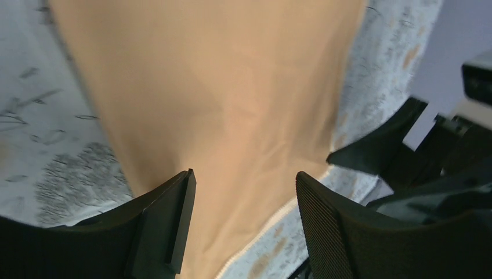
<question>Where is the cloth at column 62, row 184 left-right relative to the gripper fingers, and how far (centimeters)? Roughly is fine. Positive means right.</question>
<answer>-9</answer>
